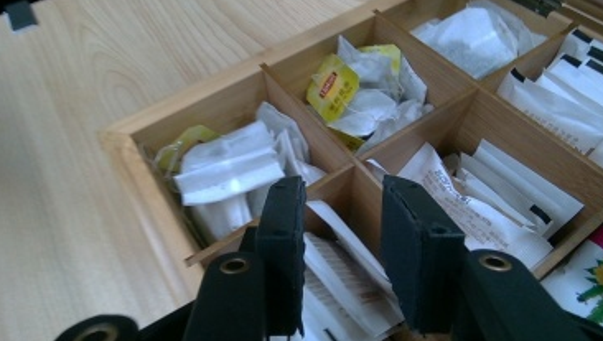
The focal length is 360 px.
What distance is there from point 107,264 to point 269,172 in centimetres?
12.5

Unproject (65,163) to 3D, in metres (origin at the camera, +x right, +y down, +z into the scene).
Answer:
(-0.158, -0.004, 0.244)

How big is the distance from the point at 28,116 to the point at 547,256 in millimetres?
333

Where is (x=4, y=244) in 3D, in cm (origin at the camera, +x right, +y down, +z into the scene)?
(-17.5, 4.4, 21.4)

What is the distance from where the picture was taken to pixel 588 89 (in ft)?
0.52

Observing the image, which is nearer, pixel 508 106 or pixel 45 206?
pixel 508 106

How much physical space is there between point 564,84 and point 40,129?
1.070 ft

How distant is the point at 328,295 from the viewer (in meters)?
0.13

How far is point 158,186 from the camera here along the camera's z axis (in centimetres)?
14.0

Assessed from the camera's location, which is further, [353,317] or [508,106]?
[508,106]

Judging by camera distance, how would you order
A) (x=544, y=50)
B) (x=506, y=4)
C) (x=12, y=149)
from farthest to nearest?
(x=12, y=149), (x=506, y=4), (x=544, y=50)

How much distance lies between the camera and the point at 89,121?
264 millimetres

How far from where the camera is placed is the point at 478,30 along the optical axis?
0.19 m

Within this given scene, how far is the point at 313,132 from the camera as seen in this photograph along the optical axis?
0.514 ft

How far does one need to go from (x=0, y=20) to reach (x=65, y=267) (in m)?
0.28

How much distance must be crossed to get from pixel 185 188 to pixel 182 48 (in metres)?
0.20

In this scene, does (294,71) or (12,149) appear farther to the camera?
(12,149)

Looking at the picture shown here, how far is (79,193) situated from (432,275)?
0.23 meters

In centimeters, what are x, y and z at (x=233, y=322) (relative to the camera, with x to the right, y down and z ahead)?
(-1.0, 2.3, 5.4)

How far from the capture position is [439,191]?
5.95 inches

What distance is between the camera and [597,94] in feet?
0.51

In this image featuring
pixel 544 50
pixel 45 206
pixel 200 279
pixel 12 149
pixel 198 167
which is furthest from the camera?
pixel 12 149

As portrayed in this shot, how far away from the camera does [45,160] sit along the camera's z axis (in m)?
0.25
